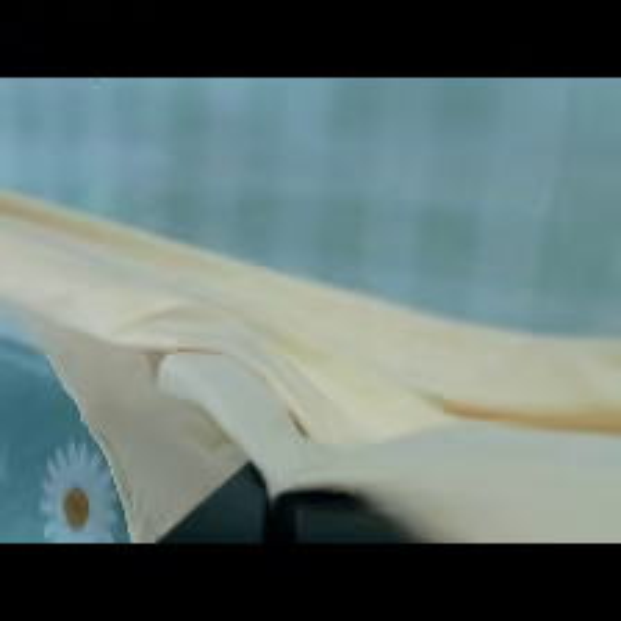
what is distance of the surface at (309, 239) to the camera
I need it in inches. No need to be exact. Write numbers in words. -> Eighteen inches
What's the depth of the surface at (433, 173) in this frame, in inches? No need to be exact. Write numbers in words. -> Sixteen inches
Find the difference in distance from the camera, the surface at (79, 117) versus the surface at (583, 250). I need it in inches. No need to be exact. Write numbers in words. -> Eight inches
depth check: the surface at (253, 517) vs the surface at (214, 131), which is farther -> The surface at (214, 131)
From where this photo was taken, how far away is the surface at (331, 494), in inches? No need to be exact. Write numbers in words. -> Six inches
